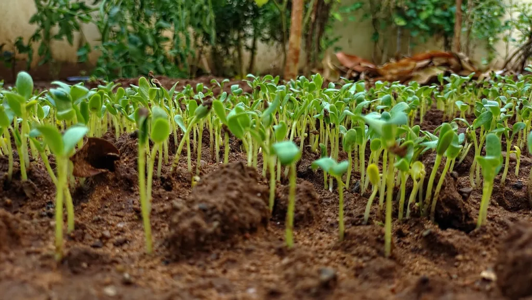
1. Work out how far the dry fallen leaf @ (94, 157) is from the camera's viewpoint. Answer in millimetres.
About 326 mm
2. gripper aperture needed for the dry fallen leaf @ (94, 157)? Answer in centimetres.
About 2.8 cm
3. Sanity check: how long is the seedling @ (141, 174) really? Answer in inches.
About 2.7 in
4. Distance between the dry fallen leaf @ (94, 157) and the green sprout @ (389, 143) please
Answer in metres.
About 0.182 m
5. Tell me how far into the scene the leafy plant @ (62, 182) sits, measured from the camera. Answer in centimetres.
About 23.1 cm
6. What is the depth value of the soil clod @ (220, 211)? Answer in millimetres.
About 250 mm
